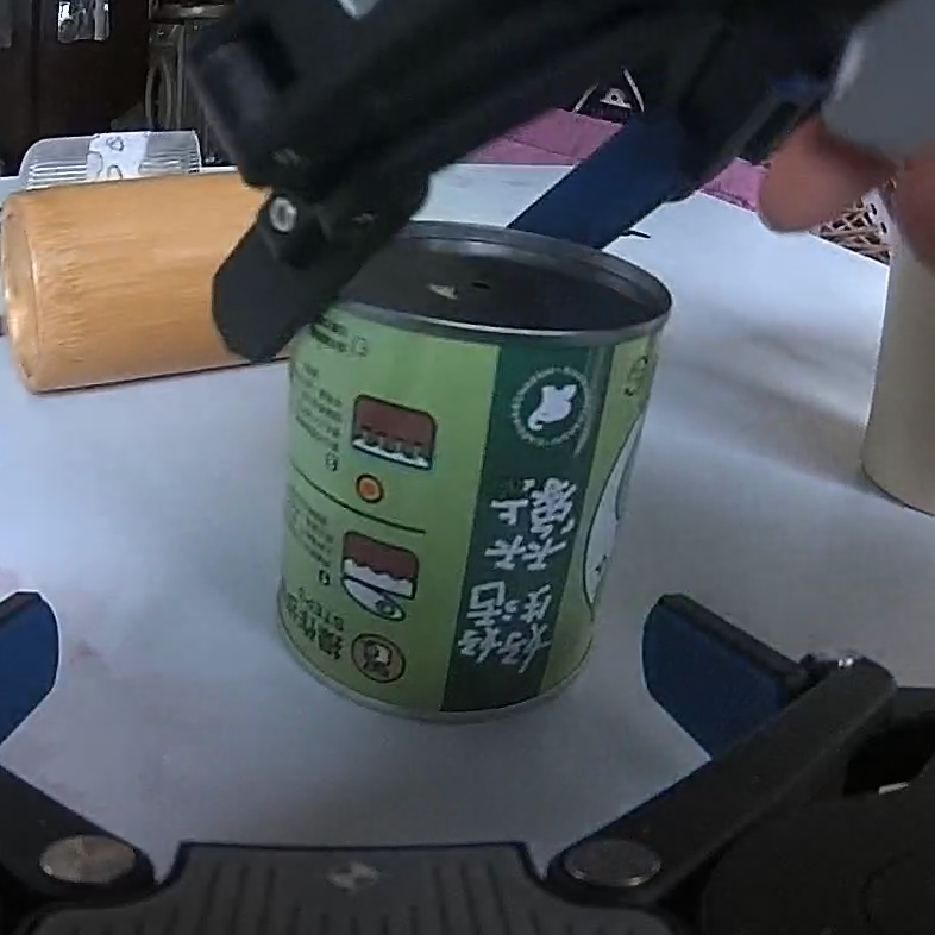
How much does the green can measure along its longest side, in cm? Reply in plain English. In the real world, the longest dimension of the green can is about 9.9 centimetres.
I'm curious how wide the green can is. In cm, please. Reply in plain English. In reality, the green can is 6.2 centimetres wide.
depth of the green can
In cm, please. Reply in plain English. Measured from the camera, the green can is 14.3 centimetres away.
